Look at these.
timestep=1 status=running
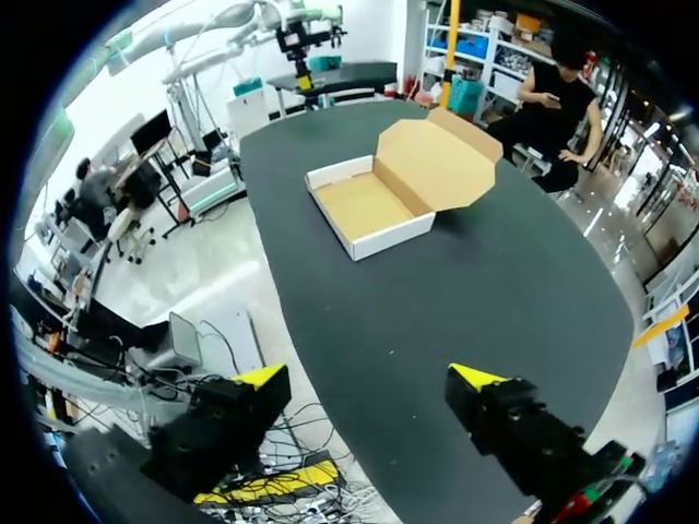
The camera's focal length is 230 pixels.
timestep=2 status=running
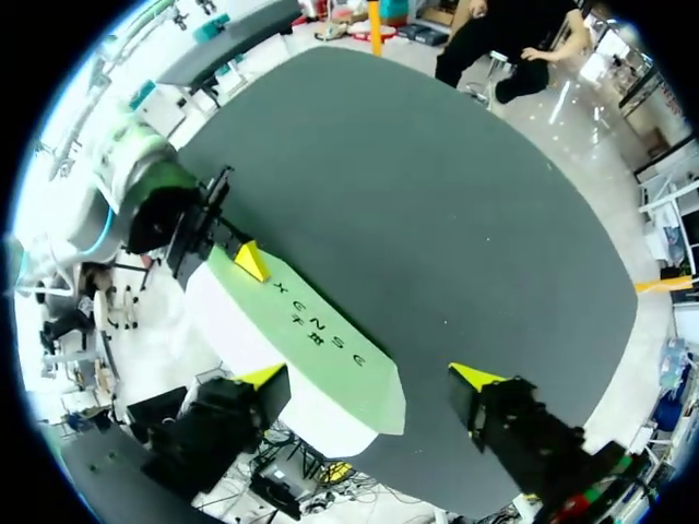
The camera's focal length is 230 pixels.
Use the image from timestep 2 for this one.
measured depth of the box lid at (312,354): 17 cm
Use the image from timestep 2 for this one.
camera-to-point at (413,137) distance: 34 cm
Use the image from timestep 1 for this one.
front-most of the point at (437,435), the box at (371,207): The point at (437,435)
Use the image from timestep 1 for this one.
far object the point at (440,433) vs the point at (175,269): The point at (175,269)
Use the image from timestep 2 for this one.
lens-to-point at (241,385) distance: 7 cm
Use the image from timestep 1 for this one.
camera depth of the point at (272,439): 71 cm
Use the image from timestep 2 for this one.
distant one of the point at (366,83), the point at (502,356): The point at (366,83)
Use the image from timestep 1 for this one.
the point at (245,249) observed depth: 131 cm
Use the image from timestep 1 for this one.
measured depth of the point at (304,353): 27 cm
